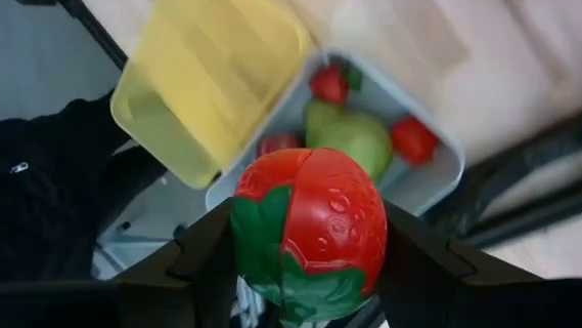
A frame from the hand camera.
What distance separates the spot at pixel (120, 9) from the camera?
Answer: Looks like 35.6 centimetres.
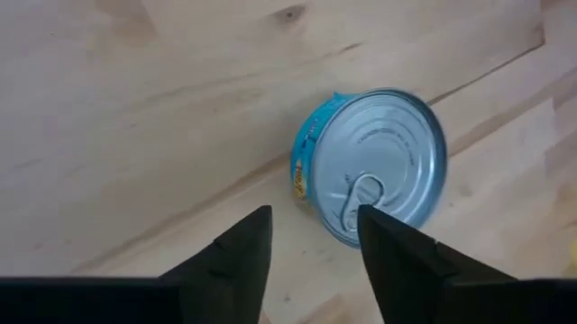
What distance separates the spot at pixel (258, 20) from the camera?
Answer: Looks like 15.0 centimetres.
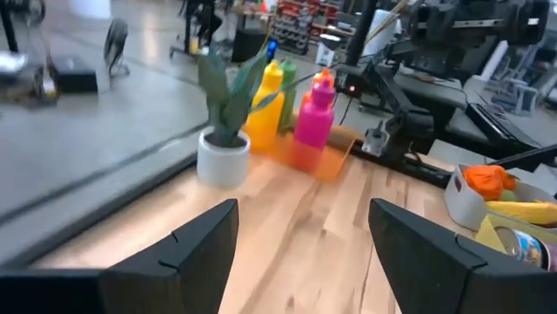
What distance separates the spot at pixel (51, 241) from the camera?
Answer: Looks like 33.7 centimetres.
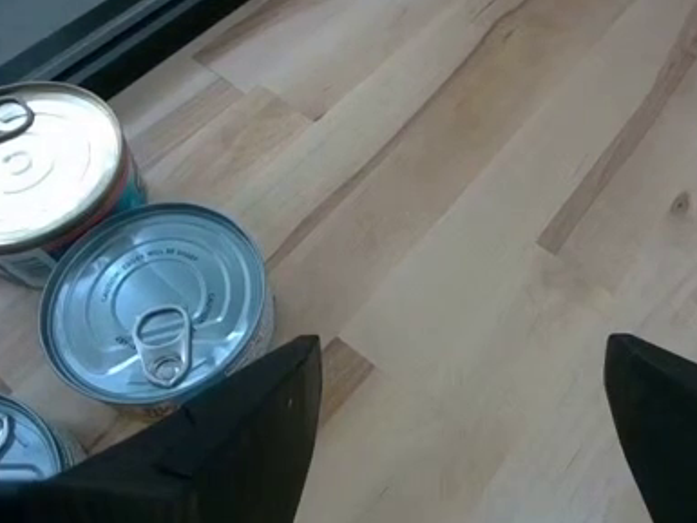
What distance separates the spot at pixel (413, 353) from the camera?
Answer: Looks like 25.4 centimetres.
